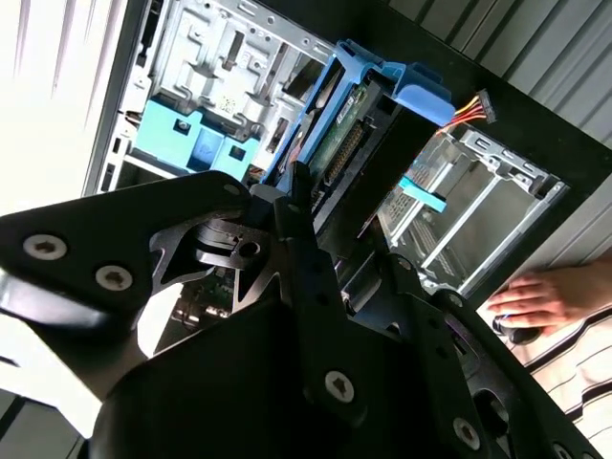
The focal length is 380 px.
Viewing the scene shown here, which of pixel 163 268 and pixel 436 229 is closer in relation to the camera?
pixel 163 268

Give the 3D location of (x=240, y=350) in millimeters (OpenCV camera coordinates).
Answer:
(-12, 23, 71)

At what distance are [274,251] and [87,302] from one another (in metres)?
0.050

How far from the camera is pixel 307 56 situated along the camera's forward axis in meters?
0.266

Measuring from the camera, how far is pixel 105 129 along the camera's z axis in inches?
10.61

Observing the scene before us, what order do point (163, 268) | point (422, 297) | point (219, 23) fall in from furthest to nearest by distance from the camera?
point (219, 23), point (422, 297), point (163, 268)

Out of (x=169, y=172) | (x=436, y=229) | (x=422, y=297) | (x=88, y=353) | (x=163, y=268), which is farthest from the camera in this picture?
(x=436, y=229)

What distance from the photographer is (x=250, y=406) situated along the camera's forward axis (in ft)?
0.205

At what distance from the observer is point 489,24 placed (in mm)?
392

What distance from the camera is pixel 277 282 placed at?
94 mm

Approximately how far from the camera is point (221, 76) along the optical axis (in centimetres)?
25.9

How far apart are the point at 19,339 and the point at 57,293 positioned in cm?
1.3

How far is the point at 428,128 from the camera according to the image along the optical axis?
5.11 inches

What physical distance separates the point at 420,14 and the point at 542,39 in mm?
138

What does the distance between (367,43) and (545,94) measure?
1.001 feet

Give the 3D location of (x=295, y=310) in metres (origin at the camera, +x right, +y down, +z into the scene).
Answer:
(-0.002, 0.017, 0.078)

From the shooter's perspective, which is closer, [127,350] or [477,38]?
[127,350]

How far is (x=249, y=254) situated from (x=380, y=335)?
4.6 centimetres

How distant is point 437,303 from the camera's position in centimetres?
12.1

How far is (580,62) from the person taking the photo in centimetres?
41.3

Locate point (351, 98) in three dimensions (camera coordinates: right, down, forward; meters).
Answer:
(0.019, -0.052, 0.151)

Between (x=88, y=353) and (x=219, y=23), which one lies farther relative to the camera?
(x=219, y=23)

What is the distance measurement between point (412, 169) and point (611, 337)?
0.544m
